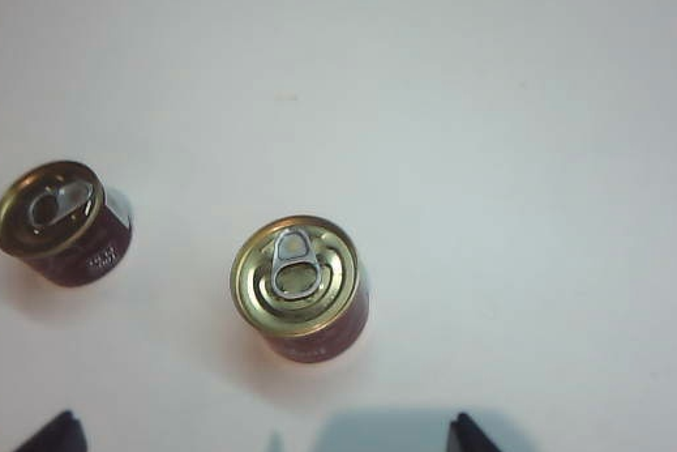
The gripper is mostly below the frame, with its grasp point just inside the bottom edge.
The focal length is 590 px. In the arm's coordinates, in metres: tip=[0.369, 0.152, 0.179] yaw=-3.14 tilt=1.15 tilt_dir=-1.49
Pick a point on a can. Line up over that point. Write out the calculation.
Can: pixel (59, 221)
Spot straight below the gripper: below the image
Gap right in the image ≈ -0.141 m
Gap up in the image ≈ 0.126 m
Image right, in the arm's axes = (cos(yaw), sin(yaw)) = (cos(-3.14), sin(-3.14)) = (-1.000, -0.002)
Image up, in the arm's axes = (-sin(yaw), cos(yaw)) = (0.002, -1.000)
Move = gap right * image right + gap up * image up = -0.141 * (-1.000, -0.002) + 0.126 * (0.002, -1.000) = (0.141, -0.126) m
Goal = tip + move = (0.369, 0.152) + (0.141, -0.126) = (0.510, 0.026) m
Length of the move = sqrt(0.141^2 + (-0.126)^2) = 0.189 m
Lined up already (within 0.02 m)? 0.189 >= 0.02, so no
